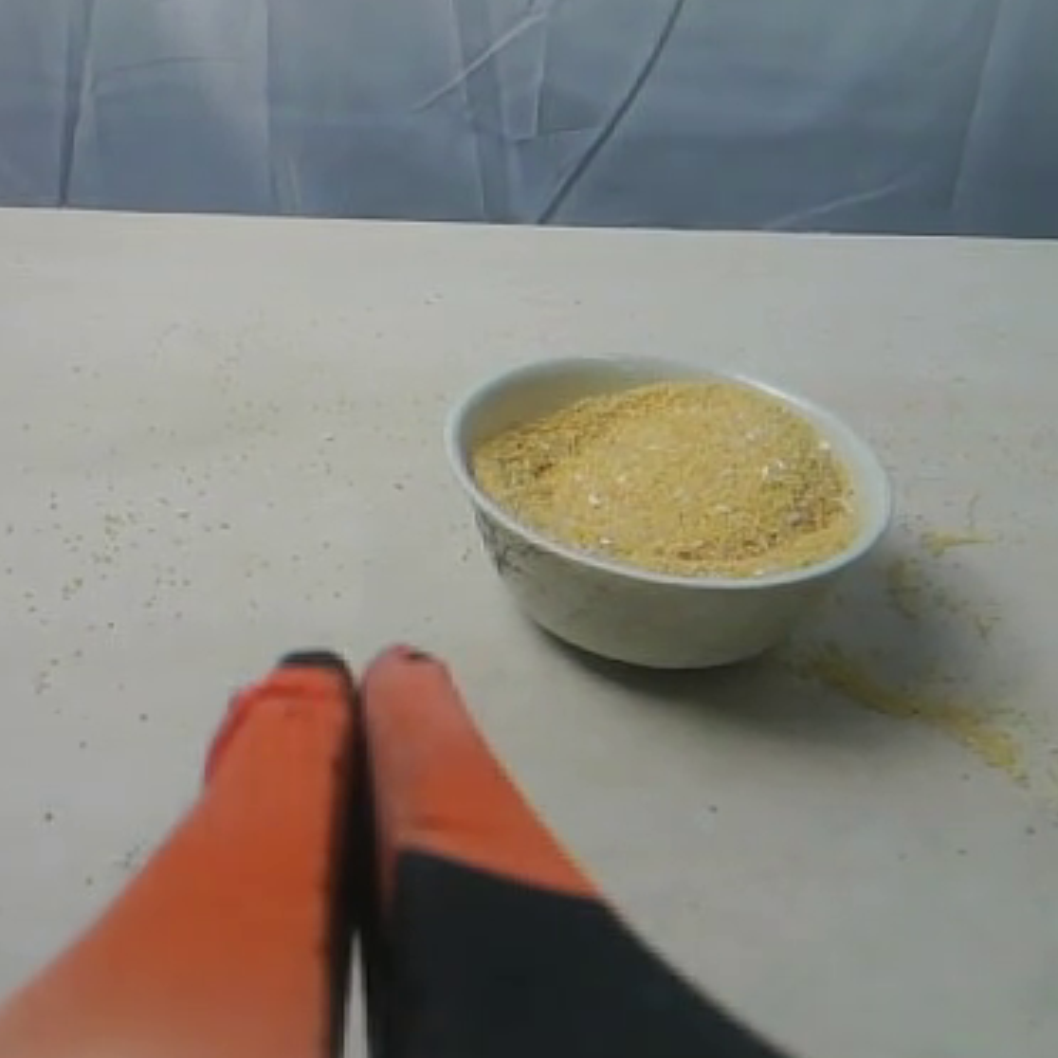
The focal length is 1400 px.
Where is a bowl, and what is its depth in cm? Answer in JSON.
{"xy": [627, 612], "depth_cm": 36.7}
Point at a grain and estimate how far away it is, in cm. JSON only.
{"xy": [678, 476], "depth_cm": 41.4}
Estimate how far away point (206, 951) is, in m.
0.073
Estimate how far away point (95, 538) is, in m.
0.453
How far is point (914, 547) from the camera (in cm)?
46.4
